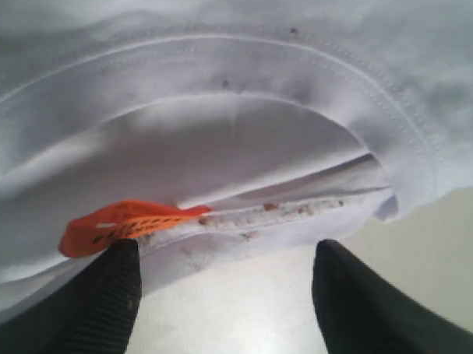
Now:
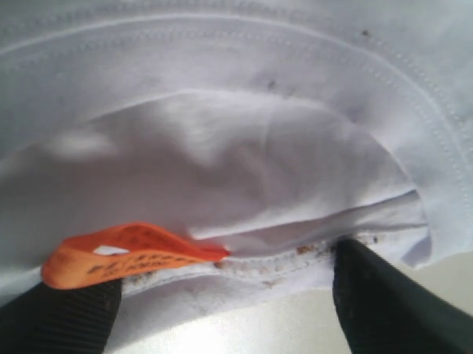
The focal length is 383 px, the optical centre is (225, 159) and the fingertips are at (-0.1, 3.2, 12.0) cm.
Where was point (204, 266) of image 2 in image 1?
[191, 225]
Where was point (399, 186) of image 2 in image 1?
[353, 151]
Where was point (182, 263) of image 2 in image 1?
[171, 223]
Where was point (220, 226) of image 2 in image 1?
[201, 195]
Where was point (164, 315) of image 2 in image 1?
[166, 274]
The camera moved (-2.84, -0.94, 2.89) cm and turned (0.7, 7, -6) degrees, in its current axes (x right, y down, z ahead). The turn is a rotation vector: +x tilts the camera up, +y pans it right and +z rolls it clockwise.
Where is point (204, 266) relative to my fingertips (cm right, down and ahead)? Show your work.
In image 1: (191, 225)
Lens distortion: small
With the camera's turn undone = (191, 225) rotated by (-0.7, -7, 6) degrees = (136, 225)
Disparity in x = 136 - 204 = -68 px
Pixels from centre = 136 - 225 = -89 px
Depth = (focal length * move right - pixels from centre * move ahead) / disparity = (383 * (-2.84) - (-89) * 2.89) / (-68) = (-1087.72 - (-257.21)) / (-68) = -830.51 / (-68) = 12.2 cm
Right of the camera = (x - centre x) * depth / focal length = (204 - 225) * 12.2 / 383 = -0.7 cm
Down from the camera = (y - centre y) * depth / focal length = (266 - 159) * 12.2 / 383 = 3.4 cm
Offset = (right, down, depth) - fingertips = (-0.7, 3.4, 12.2) - (-0.1, 3.2, 12.0) = (-0.6, 0.2, 0.2) cm
Between the fingers? yes
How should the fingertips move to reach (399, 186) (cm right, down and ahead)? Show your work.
In image 1: (353, 151)
Lens distortion: small
With the camera's turn undone = (353, 151) rotated by (-0.7, -7, 6) degrees = (303, 166)
Disparity in x = 303 - 399 = -96 px
Pixels from centre = 303 - 225 = 78 px
Depth = (focal length * move right - pixels from centre * move ahead) / disparity = (383 * (-2.84) - 78 * 2.89) / (-96) = (-1087.72 - 225.42) / (-96) = -1313.14 / (-96) = 13.7 cm
Right of the camera = (x - centre x) * depth / focal length = (399 - 225) * 13.7 / 383 = 6.2 cm
Down from the camera = (y - centre y) * depth / focal length = (186 - 159) * 13.7 / 383 = 1.0 cm
Offset = (right, down, depth) - fingertips = (6.2, 1.0, 13.7) - (-0.1, 3.2, 12.0) = (6.3, -2.2, 1.7) cm
Between the fingers? no
